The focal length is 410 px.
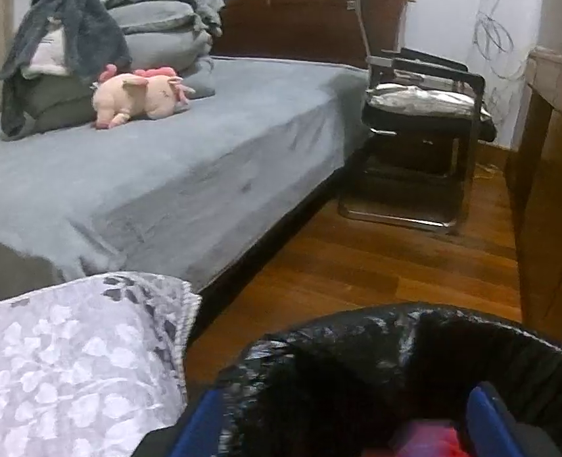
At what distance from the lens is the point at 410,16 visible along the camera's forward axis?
1967 millimetres

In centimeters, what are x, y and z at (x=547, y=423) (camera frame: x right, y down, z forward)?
(22.2, 16.1, 25.6)

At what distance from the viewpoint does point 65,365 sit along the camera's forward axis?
284 mm

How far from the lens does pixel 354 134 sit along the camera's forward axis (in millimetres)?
1707

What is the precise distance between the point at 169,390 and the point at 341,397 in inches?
5.40

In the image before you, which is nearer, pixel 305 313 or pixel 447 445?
pixel 447 445

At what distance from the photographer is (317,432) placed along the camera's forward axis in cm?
27.4

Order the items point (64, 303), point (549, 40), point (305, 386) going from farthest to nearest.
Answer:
point (549, 40)
point (64, 303)
point (305, 386)

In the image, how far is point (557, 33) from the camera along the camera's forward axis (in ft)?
5.059

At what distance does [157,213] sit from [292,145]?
1.959 feet

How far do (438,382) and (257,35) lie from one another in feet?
7.952

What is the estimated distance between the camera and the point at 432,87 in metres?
1.340

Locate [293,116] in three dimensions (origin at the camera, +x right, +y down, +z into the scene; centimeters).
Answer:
(3.2, -35.0, 123.4)

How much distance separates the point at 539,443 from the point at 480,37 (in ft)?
7.591

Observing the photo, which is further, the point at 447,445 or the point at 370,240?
the point at 370,240

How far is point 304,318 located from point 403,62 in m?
0.877

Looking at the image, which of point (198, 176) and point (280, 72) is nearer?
point (198, 176)

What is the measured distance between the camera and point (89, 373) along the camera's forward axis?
276 millimetres

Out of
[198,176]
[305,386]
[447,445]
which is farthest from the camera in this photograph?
[198,176]

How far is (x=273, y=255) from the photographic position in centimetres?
132.6

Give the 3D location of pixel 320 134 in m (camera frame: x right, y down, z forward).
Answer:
(0.134, -0.337, 1.416)

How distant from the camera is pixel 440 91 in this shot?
1331 millimetres

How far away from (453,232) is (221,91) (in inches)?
40.66
